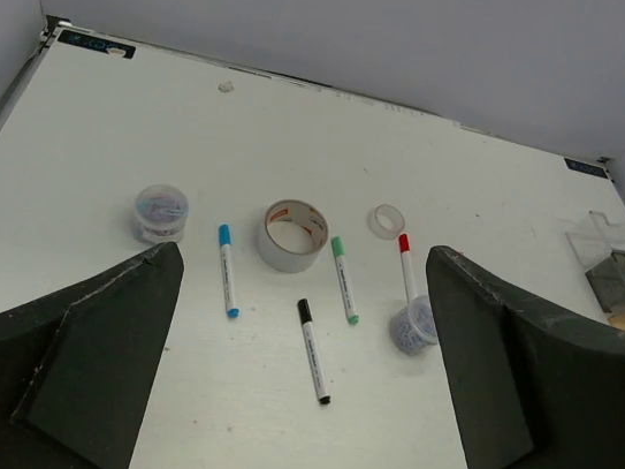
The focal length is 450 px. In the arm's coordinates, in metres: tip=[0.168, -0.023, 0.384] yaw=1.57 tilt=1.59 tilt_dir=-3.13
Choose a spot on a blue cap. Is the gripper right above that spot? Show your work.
Blue cap: pixel (223, 227)
Where the gripper would land: (178, 464)
Gap right in the image ≈ 0.002 m
Gap up in the image ≈ 0.267 m
Image right, in the arm's axes = (cos(yaw), sin(yaw)) = (cos(1.57), sin(1.57)) = (0.001, 1.000)
Image up, in the arm's axes = (-sin(yaw), cos(yaw)) = (-1.000, 0.001)
Move = gap right × image right + gap up × image up = 0.002 × (0.001, 1.000) + 0.267 × (-1.000, 0.001) = (-0.267, 0.002) m
New position = tip + move = (0.168, -0.023) + (-0.267, 0.002) = (-0.099, -0.021) m
Distance to move = √((-0.267)² + 0.002²) = 0.267 m
Lined up (within 0.02 m)? 0.267 ≥ 0.02, so no
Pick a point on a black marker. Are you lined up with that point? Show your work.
Black marker: pixel (307, 325)
Where the gripper would land: (178, 464)
Gap right in the image ≈ 0.119 m
Gap up in the image ≈ 0.153 m
Image right, in the arm's axes = (cos(yaw), sin(yaw)) = (cos(1.57), sin(1.57)) = (0.001, 1.000)
Image up, in the arm's axes = (-sin(yaw), cos(yaw)) = (-1.000, 0.001)
Move = gap right × image right + gap up × image up = 0.119 × (0.001, 1.000) + 0.153 × (-1.000, 0.001) = (-0.153, 0.119) m
New position = tip + move = (0.168, -0.023) + (-0.153, 0.119) = (0.015, 0.096) m
Distance to move = √((-0.153)² + 0.119²) = 0.194 m
Lined up (within 0.02 m)? 0.194 ≥ 0.02, so no
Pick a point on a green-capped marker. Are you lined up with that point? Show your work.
Green-capped marker: pixel (351, 312)
Where the gripper would land: (178, 464)
Gap right in the image ≈ 0.176 m
Gap up in the image ≈ 0.179 m
Image right, in the arm's axes = (cos(yaw), sin(yaw)) = (cos(1.57), sin(1.57)) = (0.001, 1.000)
Image up, in the arm's axes = (-sin(yaw), cos(yaw)) = (-1.000, 0.001)
Move = gap right × image right + gap up × image up = 0.176 × (0.001, 1.000) + 0.179 × (-1.000, 0.001) = (-0.179, 0.176) m
New position = tip + move = (0.168, -0.023) + (-0.179, 0.176) = (-0.011, 0.153) m
Distance to move = √((-0.179)² + 0.176²) = 0.251 m
Lined up (within 0.02 m)? 0.251 ≥ 0.02, so no
